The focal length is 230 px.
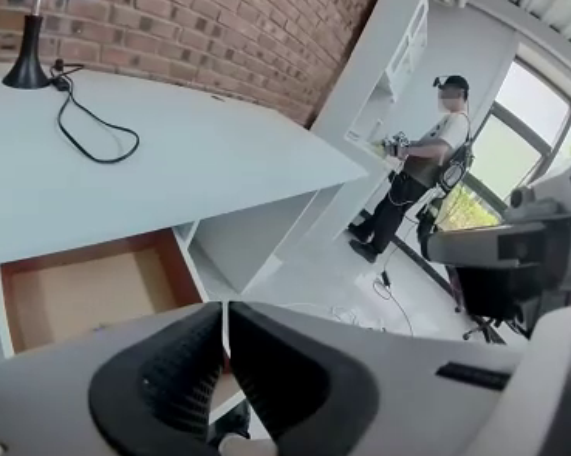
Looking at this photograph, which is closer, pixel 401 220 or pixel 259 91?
pixel 259 91

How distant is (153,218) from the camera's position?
8.15 inches

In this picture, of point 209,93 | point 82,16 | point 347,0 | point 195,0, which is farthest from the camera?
point 347,0

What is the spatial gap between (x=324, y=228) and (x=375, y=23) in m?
1.440

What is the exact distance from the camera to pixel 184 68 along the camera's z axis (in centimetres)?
64.0

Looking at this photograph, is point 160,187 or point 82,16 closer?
point 160,187

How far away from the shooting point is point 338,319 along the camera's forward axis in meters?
1.377

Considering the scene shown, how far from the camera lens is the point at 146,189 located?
0.746 ft

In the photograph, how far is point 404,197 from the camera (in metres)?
1.808

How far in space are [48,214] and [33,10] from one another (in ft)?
1.373

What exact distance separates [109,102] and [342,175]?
0.674 m

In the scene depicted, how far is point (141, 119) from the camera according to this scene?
341mm

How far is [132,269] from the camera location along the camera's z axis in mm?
383

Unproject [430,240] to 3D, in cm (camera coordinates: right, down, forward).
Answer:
(12.6, 1.3, 19.8)

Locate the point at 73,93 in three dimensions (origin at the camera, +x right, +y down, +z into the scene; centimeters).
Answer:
(-39.4, -25.1, 27.4)

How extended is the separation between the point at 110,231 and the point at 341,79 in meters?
1.671

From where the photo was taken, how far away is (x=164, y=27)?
0.476 metres

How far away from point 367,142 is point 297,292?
1.451 meters

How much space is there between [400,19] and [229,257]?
68.95 inches

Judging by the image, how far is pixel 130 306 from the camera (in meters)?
0.352

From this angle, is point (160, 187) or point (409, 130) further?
point (409, 130)

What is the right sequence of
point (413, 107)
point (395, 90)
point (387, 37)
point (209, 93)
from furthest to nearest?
point (413, 107) → point (395, 90) → point (387, 37) → point (209, 93)

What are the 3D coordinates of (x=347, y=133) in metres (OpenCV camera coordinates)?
(0.438, -0.618, 1.518)
